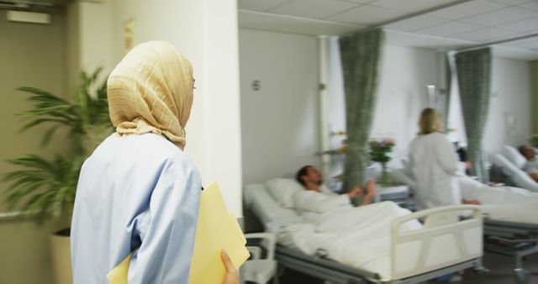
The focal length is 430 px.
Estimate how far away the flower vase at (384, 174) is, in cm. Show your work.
Edge pixels: (384, 162), (384, 185)
Actual size ≈ 29.2 cm
Size in pixels = 185 − 162 = 23 px
Distance from the camera = focal length × actual size ÷ size in pixels = 430 × 29.2 ÷ 23 = 545.9 cm
